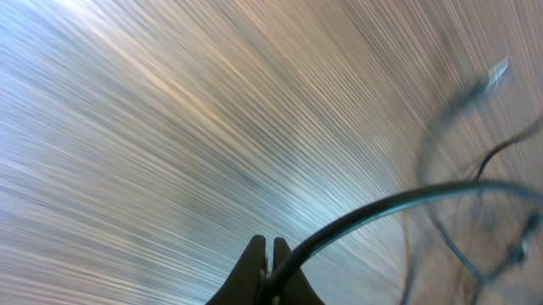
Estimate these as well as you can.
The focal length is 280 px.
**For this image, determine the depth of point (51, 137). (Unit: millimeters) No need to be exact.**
114 millimetres

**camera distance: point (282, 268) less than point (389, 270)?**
yes

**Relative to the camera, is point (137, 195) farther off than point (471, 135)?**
no

